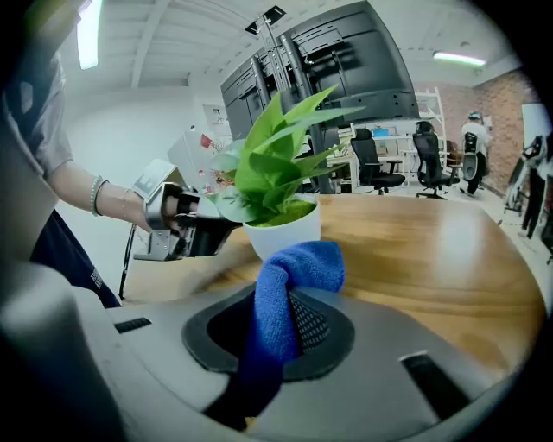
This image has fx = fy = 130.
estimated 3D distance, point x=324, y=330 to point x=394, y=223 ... 25 cm.
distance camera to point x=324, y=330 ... 5 cm.
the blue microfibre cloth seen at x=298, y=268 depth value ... 10 cm.
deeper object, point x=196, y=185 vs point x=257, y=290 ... Point x=196, y=185.
